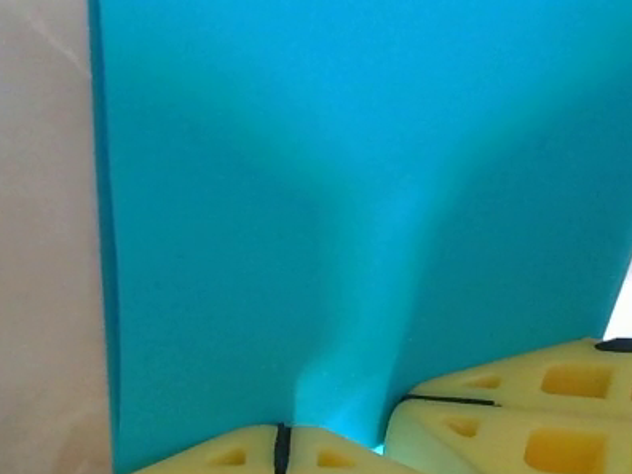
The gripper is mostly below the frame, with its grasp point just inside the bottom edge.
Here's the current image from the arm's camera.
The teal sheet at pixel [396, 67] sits 0.06 m from the gripper's fingertips.
